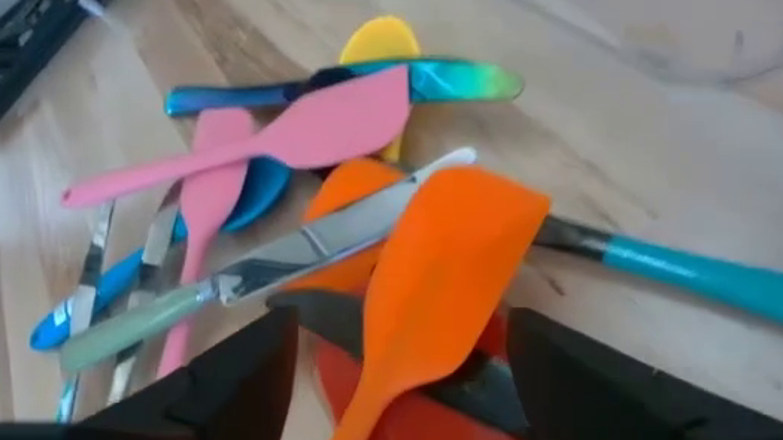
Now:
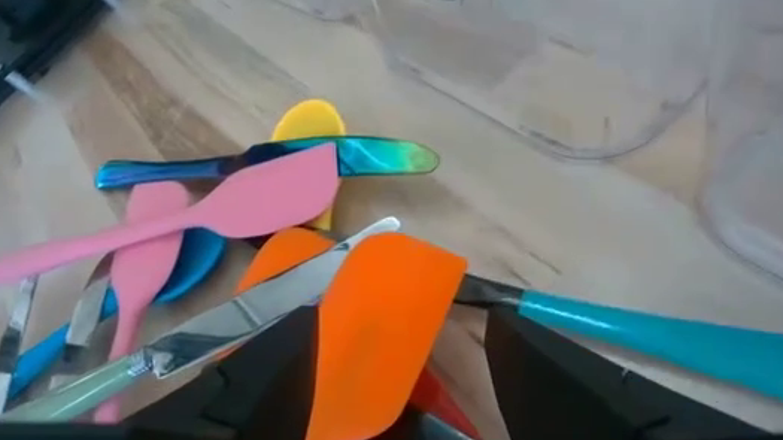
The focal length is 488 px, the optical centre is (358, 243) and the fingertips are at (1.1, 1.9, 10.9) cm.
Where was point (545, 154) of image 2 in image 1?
[651, 77]
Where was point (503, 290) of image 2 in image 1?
[587, 233]
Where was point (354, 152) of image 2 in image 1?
[425, 77]
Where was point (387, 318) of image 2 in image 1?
[456, 259]
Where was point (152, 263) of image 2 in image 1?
[219, 191]
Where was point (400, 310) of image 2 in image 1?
[471, 252]
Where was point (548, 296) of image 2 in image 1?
[637, 242]
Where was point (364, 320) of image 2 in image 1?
[431, 260]
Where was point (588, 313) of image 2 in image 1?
[678, 262]
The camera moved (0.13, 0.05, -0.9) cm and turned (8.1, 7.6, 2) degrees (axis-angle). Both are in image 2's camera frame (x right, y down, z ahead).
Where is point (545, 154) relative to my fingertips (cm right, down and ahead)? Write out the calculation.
In image 1: (651, 77)
Lens distortion: small, but the parallax is too slight for a reliable depth
Depth ~ 19.3 cm
Right of the camera = (x - centre x) * depth / focal length = (545 - 358) * 19.3 / 488 = 7.4 cm
Down from the camera = (y - centre y) * depth / focal length = (154 - 243) * 19.3 / 488 = -3.5 cm
Offset = (right, down, depth) - fingertips = (7.4, -3.5, 19.3) - (1.1, 1.9, 10.9) = (6.3, -5.4, 8.4) cm
Between the fingers? no
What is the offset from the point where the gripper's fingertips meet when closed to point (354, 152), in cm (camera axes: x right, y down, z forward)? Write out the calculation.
In image 1: (425, 77)
Lens distortion: small
With the camera's turn undone = (425, 77) rotated by (-8.1, -7.6, -2) degrees = (354, 151)
Disparity in y = 151 - 152 = -1 px, too small to triangulate
Depth ~ 20.9 cm
Right of the camera = (x - centre x) * depth / focal length = (354 - 358) * 20.9 / 488 = -0.2 cm
Down from the camera = (y - centre y) * depth / focal length = (152 - 243) * 20.9 / 488 = -3.9 cm
Offset = (right, down, depth) - fingertips = (-0.2, -3.9, 20.9) - (1.1, 1.9, 10.9) = (-1.3, -5.8, 10.0) cm
Between the fingers? no
